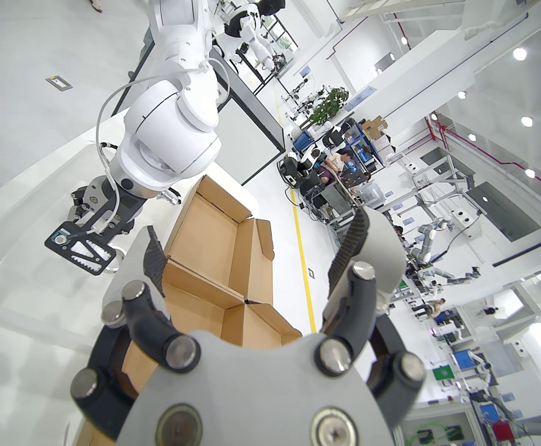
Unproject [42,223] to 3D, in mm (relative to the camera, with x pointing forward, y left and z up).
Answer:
(317, 360, -13)

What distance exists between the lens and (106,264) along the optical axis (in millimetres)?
247

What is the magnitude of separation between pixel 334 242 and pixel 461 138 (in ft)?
17.684

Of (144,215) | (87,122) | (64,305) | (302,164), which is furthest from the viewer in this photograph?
(302,164)

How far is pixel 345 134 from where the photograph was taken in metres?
4.060

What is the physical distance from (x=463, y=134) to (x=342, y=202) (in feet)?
15.455

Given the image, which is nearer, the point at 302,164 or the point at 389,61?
the point at 302,164

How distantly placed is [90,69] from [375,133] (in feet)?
16.620

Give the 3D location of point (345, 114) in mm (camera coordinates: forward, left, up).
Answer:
(4524, -1887, 2295)

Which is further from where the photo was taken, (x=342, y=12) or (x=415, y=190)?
(x=342, y=12)

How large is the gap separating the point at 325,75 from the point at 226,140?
270.12 inches

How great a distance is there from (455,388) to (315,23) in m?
10.838

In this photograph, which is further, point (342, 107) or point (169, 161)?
point (342, 107)

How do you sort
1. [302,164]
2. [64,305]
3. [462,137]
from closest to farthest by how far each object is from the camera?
[64,305] < [302,164] < [462,137]

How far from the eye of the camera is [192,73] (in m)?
0.245

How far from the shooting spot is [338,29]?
5645 millimetres

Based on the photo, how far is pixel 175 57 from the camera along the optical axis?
0.249 meters

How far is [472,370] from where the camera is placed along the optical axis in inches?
183.90

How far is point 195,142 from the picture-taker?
242 millimetres

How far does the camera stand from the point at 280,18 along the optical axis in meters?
5.502

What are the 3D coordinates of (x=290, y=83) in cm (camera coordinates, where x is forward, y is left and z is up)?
(634.0, -88.6, 418.6)

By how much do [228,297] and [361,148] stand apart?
5.143 meters

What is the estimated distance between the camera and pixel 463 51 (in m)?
3.437
